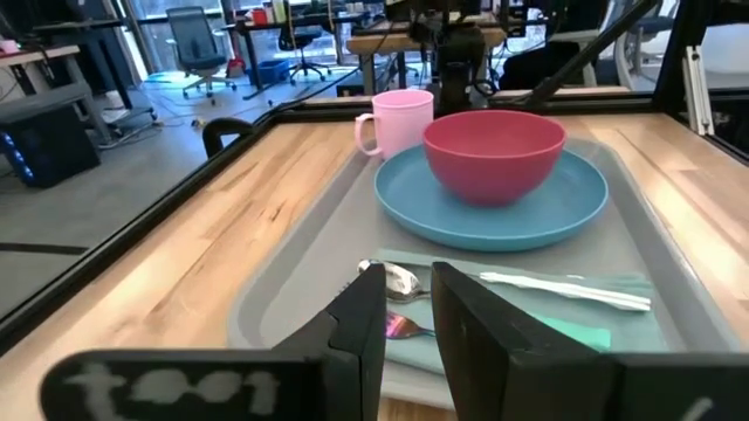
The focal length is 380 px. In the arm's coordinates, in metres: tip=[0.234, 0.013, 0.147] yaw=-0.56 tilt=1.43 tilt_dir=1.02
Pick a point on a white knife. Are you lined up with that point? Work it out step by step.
White knife: at (562, 290)
Spot straight below the gripper: below the picture
Error right in the picture: about 0.130 m
Error up in the picture: about 0.151 m
Picture right, in the arm's axes = (cos(yaw), sin(yaw)) = (cos(-0.56), sin(-0.56)) = (0.847, -0.531)
Picture up, in the arm's axes = (-sin(yaw), cos(yaw)) = (0.531, 0.847)
Move = error right * picture right + error up * picture up = 0.130 * (0.847, -0.531) + 0.151 * (0.531, 0.847) = (0.190, 0.059) m
Target = tip + move = (0.234, 0.013) + (0.190, 0.059) = (0.424, 0.072) m
Distance to move = sqrt(0.190^2 + 0.059^2) = 0.199 m
Lined up (within 0.02 m)? 0.199 >= 0.02, so no
